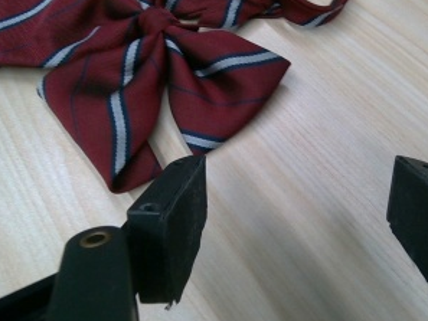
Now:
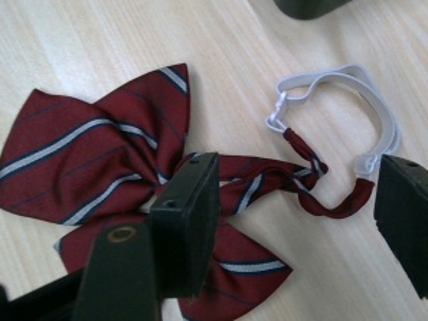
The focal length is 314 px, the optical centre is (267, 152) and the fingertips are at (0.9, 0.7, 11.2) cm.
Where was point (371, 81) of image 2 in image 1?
out of view
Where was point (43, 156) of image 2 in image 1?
[24, 17]
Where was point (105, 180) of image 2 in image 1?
[88, 25]
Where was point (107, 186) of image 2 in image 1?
[90, 30]
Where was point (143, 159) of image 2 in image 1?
out of view
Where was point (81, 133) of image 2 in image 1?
out of view
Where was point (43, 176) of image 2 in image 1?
[24, 31]
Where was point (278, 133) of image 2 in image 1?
out of view
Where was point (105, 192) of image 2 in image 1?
[88, 35]
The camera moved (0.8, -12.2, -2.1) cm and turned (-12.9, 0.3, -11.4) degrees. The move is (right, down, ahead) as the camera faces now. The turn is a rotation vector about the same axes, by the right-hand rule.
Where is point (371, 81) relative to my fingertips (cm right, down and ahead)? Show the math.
In image 1: out of view, so can't triangulate
Depth ≈ 16.8 cm
Right of the camera = (x − centre x) × depth ÷ focal length = (371 − 267) × 16.8 ÷ 314 = 5.6 cm
Down from the camera = (y − centre y) × depth ÷ focal length = (81 − 152) × 16.8 ÷ 314 = -3.8 cm
Offset = (right, down, depth) − fingertips = (5.6, -3.8, 16.8) − (0.9, 0.7, 11.2) = (4.7, -4.5, 5.6) cm
Between the fingers? no
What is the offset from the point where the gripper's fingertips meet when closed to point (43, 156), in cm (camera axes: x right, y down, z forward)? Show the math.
In image 1: (24, 17)
Lens distortion: small
With the camera's turn undone = (24, 17) rotated by (12.9, -0.3, 11.4) degrees = (27, -135)
Parallax in y = -135 − 156 = -291 px
Pixels from centre = -135 − 152 = -287 px
Depth = (focal length × move down − pixels from centre × move ahead) ÷ parallax = (314 × (-12.2) − (-287) × (-2.1)) ÷ (-291) = (-3830.8 − 602.7) ÷ (-291) = -4433.5 ÷ (-291) = 15.2 cm
Right of the camera = (x − centre x) × depth ÷ focal length = (43 − 267) × 15.2 ÷ 314 = -10.8 cm
Down from the camera = (y − centre y) × depth ÷ focal length = (156 − 152) × 15.2 ÷ 314 = 0.2 cm
Offset = (right, down, depth) − fingertips = (-10.8, 0.2, 15.2) − (0.9, 0.7, 11.2) = (-11.7, -0.5, 4.0) cm
Between the fingers? no
